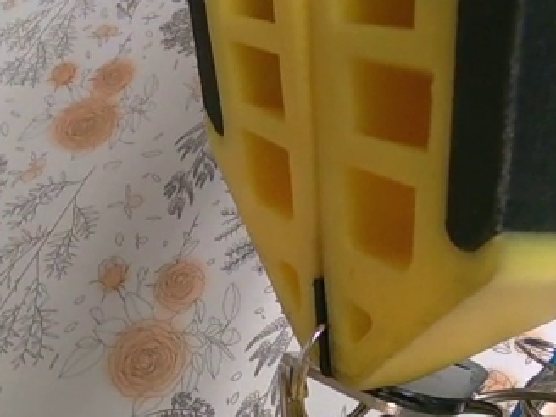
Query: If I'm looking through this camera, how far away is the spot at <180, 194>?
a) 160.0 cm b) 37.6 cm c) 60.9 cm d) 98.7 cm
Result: b
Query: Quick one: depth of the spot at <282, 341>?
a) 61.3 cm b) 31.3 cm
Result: b
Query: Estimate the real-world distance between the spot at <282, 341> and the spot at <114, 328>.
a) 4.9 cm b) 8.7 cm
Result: b
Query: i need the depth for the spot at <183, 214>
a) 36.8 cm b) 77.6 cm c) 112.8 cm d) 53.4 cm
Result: a
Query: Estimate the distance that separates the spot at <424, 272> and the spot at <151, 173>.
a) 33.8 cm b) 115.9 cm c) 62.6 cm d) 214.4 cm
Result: a
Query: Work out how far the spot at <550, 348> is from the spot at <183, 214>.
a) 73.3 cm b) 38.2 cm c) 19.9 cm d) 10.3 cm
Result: c
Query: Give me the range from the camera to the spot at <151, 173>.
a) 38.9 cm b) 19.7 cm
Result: a
